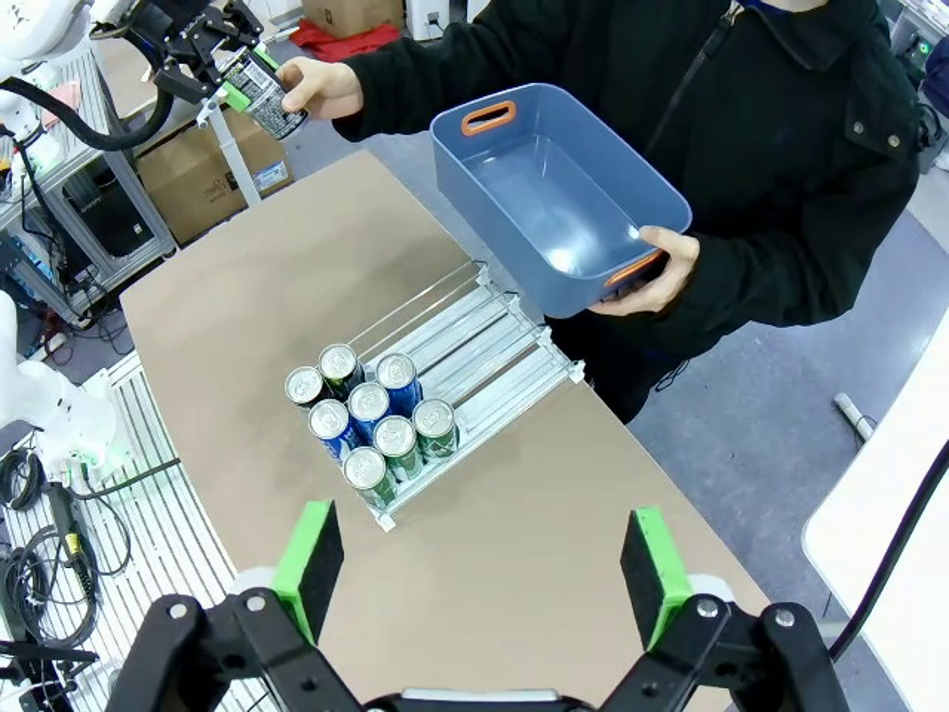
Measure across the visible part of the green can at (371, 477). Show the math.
Real size: about 4.8 cm
Endpoints: (358, 491), (386, 463)
Size in the image = sqrt((386 - 358)^2 + (491 - 463)^2) = 40 px
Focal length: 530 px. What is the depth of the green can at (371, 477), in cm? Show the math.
Depth = focal length * real size / size in the image = 530 * 4.8 / 40 = 63.6 cm
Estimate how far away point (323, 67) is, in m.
0.536
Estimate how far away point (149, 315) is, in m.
0.872
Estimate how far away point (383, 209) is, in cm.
96.5
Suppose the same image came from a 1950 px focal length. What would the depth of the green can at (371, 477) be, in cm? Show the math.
Depth = focal length * real size / size in the image = 1950 * 4.8 / 40 = 234.0 cm
